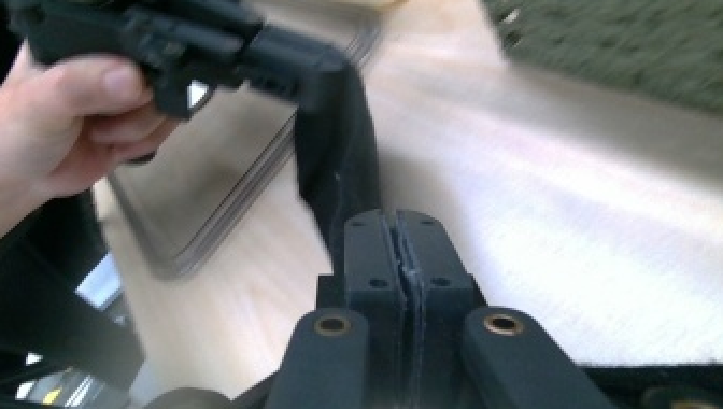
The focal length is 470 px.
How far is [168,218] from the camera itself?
299mm

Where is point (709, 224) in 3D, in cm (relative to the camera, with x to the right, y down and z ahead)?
(10.0, 0.6, 13.7)

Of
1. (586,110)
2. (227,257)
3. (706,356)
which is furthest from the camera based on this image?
(227,257)

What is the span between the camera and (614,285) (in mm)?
142

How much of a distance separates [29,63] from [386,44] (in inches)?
6.89

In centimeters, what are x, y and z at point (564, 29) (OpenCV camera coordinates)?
(7.1, -6.2, 16.8)

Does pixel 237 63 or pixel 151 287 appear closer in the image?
pixel 237 63

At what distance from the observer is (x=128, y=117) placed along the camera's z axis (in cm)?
21.6

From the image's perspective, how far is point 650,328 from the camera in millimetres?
132

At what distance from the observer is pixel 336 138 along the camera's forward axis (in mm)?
187

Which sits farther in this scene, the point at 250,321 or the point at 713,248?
the point at 250,321

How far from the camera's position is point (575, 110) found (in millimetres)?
179

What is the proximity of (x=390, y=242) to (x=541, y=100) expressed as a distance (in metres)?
0.121

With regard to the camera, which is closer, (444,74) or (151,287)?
(444,74)

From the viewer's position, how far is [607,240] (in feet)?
0.492

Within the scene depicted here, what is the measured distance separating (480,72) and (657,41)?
82 millimetres

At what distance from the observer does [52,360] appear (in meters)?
0.447

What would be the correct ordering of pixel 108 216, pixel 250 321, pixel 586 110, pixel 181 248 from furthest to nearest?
pixel 108 216
pixel 181 248
pixel 250 321
pixel 586 110

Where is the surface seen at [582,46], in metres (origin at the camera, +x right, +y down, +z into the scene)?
(0.078, -0.056, 0.168)

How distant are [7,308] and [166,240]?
0.768ft

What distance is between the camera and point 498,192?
0.180 metres

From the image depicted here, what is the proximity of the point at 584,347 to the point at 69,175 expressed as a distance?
9.55 inches

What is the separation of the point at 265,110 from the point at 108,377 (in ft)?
1.219
